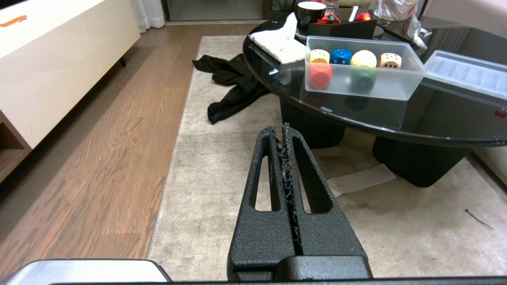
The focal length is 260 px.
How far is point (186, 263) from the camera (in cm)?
72.2
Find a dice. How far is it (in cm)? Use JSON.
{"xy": [389, 58], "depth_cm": 64.4}
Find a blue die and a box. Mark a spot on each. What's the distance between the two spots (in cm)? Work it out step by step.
Blue die: pixel (342, 54), depth ≈ 65.7 cm
Box: pixel (386, 83), depth ≈ 57.0 cm
Difference across the image ≈ 11.4 cm
Depth difference = 65.7 - 57.0 = 8.7 cm
Straight-line distance = √(difference across the image² + depth difference²) = √(11.4² + 8.7²) = 14.3 cm
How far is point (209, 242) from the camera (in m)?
0.768
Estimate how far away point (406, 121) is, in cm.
54.1
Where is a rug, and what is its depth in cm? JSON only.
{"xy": [423, 238], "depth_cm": 77.9}
